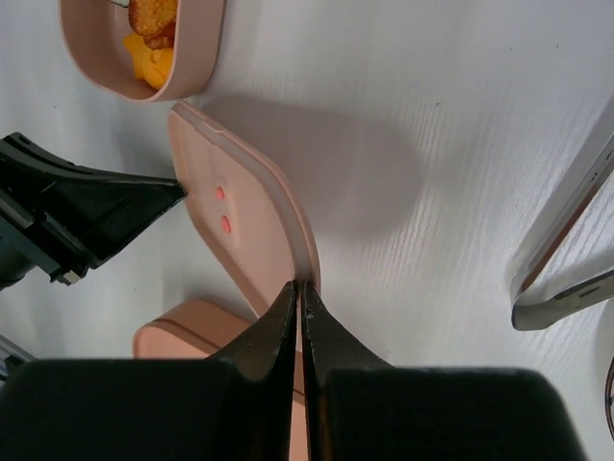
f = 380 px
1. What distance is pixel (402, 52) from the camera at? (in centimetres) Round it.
20 centimeters
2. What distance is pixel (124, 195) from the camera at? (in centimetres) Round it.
26 centimeters
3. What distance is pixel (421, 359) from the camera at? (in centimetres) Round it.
26 centimeters
